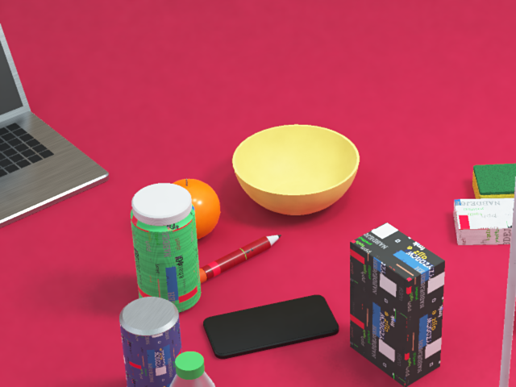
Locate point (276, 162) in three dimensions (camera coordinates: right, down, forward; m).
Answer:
(0.025, -0.043, 2.026)

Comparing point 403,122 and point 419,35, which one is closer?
point 403,122

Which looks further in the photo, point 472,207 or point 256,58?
point 256,58

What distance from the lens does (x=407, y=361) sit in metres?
1.652

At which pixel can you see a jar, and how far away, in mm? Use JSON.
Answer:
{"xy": [166, 244], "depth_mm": 1728}

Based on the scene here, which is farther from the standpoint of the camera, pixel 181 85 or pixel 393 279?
pixel 181 85

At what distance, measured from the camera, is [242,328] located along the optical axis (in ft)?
5.767

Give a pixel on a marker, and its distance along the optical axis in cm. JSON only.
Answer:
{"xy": [236, 257], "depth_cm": 186.2}

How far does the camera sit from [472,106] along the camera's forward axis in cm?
217.0

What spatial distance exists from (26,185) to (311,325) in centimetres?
49.8

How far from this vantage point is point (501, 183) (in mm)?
1945

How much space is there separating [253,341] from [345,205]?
31.0 cm

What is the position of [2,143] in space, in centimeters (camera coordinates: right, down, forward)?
(-37.0, -7.2, 210.7)

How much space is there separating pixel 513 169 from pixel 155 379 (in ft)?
2.053

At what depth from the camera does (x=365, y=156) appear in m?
2.070

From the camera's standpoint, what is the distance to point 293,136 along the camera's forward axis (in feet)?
6.652

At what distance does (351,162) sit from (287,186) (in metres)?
0.097

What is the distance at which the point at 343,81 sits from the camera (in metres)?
2.241

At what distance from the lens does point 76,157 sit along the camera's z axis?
2.072 meters
